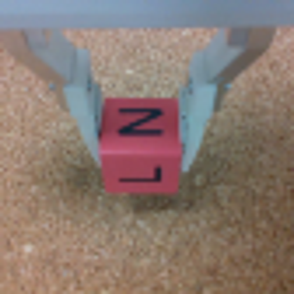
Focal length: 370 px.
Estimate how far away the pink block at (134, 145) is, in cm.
15.9
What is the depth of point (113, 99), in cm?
17.4
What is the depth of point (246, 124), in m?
0.230
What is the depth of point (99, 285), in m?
0.188
